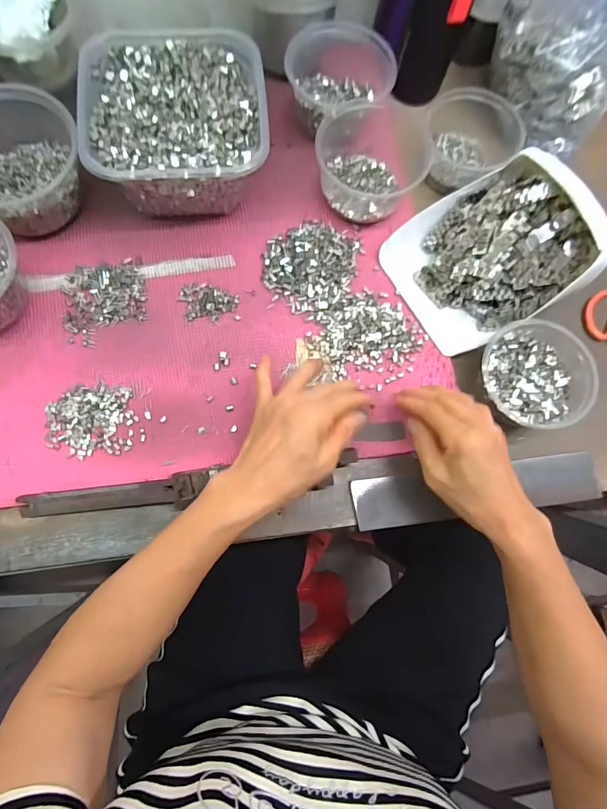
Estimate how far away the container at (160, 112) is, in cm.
40.4
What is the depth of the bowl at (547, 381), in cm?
38.3
